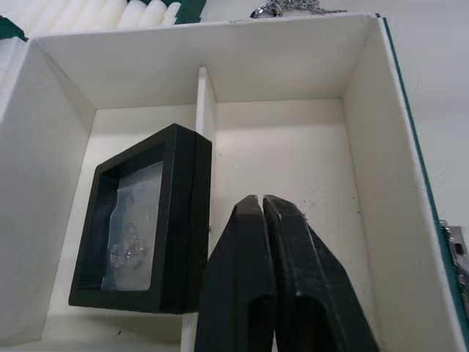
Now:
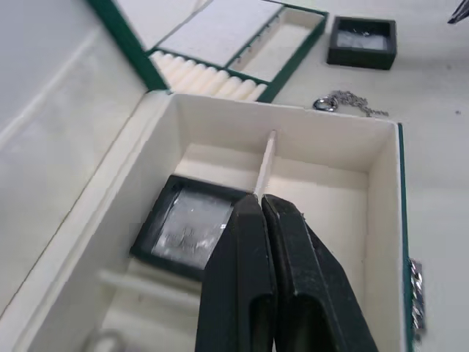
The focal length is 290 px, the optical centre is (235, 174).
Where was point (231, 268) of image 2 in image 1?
on the gripper
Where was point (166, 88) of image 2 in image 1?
[18, 33]
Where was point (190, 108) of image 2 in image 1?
[69, 57]
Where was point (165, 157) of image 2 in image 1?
[54, 142]
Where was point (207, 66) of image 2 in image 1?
out of view
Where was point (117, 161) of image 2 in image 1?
out of view
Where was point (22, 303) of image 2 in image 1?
out of view
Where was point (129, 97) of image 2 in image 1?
out of view
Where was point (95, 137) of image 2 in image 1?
out of view
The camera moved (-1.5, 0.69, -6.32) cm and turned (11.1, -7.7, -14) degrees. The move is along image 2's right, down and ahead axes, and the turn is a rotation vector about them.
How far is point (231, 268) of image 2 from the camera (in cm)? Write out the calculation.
Same point in image 1: it moves with the camera, so can't triangulate
Depth by eye ≈ 6.3 cm
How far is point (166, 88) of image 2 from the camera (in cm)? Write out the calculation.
Same point in image 1: (18, 33)
Lens distortion: small
Without the rotation = (18, 33) rotated by (-11.1, 7.7, 14) degrees = (114, 69)
Shift in x = 114 − 166 = -52 px
Pixels from centre = 114 − 235 = -121 px
Depth = (focal length × move right − pixels from centre × move ahead) ÷ shift = (290 × (-1.5) − (-121) × (-6.32)) ÷ (-52) = (-435 − 764.72) ÷ (-52) = -1199.72 ÷ (-52) = 23.1 cm
